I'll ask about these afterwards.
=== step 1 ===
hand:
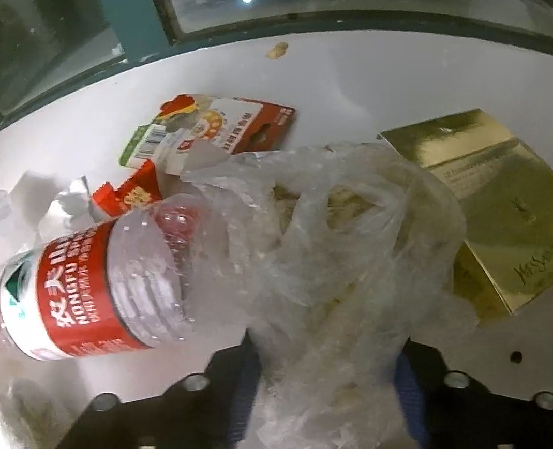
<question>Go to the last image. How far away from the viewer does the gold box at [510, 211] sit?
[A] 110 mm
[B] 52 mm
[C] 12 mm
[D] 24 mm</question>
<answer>A</answer>
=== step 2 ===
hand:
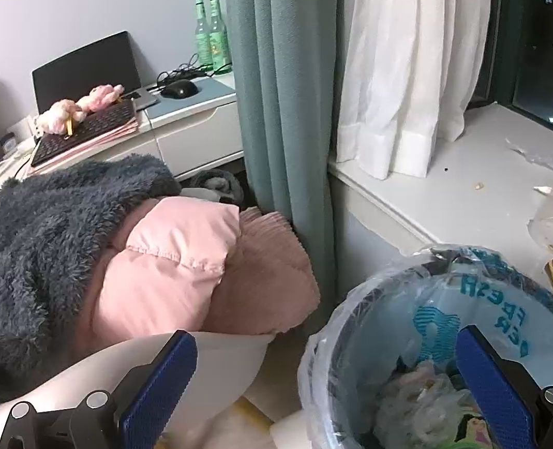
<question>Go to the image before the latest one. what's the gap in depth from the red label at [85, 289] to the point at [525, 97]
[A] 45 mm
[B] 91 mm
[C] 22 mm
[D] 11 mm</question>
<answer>B</answer>
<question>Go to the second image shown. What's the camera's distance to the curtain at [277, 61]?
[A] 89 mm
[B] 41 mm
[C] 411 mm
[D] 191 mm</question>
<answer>C</answer>
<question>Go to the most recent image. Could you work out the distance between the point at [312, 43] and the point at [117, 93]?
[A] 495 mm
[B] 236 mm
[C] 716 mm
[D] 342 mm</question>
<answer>A</answer>
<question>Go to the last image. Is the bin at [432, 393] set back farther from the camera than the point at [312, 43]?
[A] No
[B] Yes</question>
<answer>A</answer>
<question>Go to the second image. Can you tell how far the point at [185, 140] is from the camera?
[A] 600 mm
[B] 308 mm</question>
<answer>A</answer>
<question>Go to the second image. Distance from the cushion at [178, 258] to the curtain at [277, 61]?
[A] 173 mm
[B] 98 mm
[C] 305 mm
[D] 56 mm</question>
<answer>C</answer>
